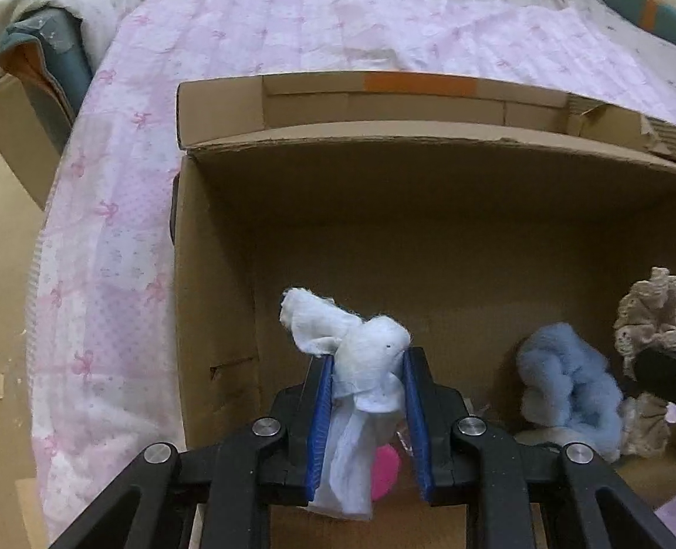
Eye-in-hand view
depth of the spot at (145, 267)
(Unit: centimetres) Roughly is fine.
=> 26 centimetres
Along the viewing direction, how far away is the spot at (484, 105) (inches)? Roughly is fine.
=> 11 inches
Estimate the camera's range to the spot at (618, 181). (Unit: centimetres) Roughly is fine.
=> 14 centimetres
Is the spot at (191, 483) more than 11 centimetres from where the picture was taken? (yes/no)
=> no
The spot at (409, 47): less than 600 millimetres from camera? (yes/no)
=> yes
